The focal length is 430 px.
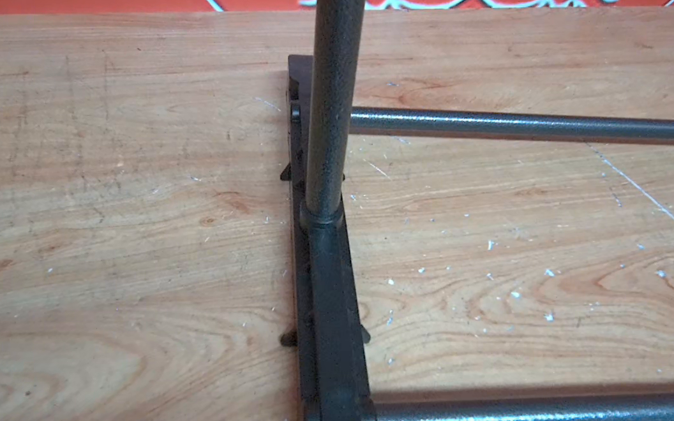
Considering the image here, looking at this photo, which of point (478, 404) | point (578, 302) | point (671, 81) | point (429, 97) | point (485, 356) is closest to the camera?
point (478, 404)

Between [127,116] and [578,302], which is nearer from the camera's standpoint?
[578,302]

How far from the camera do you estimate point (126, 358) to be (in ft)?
0.57

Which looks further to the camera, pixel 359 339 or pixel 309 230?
pixel 309 230

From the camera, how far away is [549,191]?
0.914 ft

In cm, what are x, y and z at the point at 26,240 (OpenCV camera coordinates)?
(-15.5, 1.5, 21.1)

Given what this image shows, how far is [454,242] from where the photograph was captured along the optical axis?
239 millimetres

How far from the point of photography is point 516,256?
237 mm

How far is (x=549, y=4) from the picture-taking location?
50.3 centimetres

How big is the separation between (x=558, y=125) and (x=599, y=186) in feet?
0.17

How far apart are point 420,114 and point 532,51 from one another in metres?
0.19

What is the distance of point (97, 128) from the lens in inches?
10.95

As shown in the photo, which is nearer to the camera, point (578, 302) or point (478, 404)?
point (478, 404)

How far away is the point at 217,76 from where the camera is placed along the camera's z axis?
33.8 centimetres

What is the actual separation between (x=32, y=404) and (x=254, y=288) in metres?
0.10

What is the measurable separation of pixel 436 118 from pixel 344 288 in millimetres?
159

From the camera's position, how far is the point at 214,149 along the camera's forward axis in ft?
0.91

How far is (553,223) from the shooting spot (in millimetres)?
258

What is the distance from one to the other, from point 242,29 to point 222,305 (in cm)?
27.8

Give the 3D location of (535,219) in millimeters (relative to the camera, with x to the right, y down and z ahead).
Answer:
(118, 6, 259)

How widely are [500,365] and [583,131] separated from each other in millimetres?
198

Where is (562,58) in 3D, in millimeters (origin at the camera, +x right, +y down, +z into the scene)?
(207, -129, 415)

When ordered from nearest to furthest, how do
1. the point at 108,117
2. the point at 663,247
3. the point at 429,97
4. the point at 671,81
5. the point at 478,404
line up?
1. the point at 478,404
2. the point at 663,247
3. the point at 108,117
4. the point at 429,97
5. the point at 671,81
